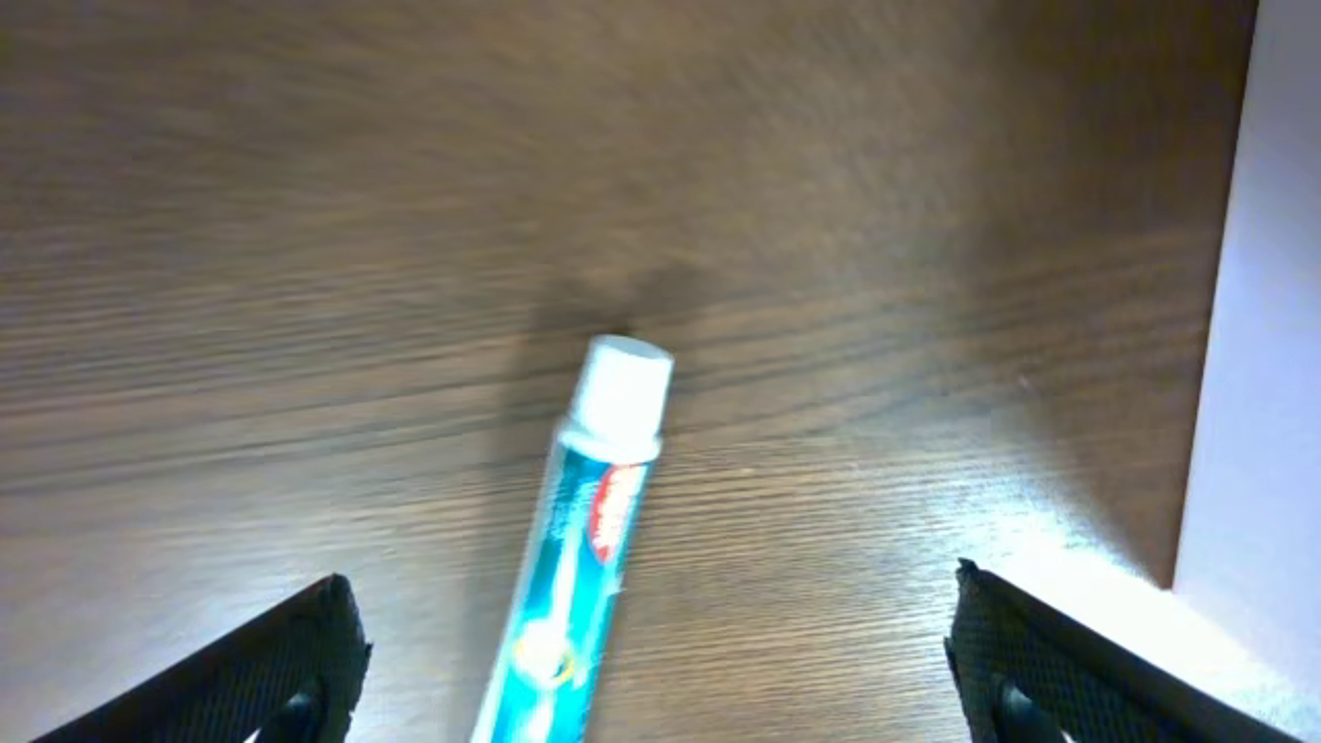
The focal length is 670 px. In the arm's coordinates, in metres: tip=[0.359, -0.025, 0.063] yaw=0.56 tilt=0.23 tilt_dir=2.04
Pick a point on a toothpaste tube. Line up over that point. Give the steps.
Toothpaste tube: pixel (607, 442)
Where the gripper would land: (652, 460)
Error right in the picture ≈ -0.010 m
Error up in the picture ≈ 0.006 m
Picture right, in the arm's axes = (cos(yaw), sin(yaw)) = (cos(0.56), sin(0.56)) = (0.847, 0.531)
Picture up, in the arm's axes = (-sin(yaw), cos(yaw)) = (-0.531, 0.847)
Move = error right × picture right + error up × picture up = -0.010 × (0.847, 0.531) + 0.006 × (-0.531, 0.847) = (-0.012, 0.000) m
New position = tip + move = (0.359, -0.025) + (-0.012, 0.000) = (0.347, -0.025) m
Distance to move = √((-0.012)² + 0.000²) = 0.012 m
Lined up before the move (within 0.02 m)? 0.012 < 0.02, so yes
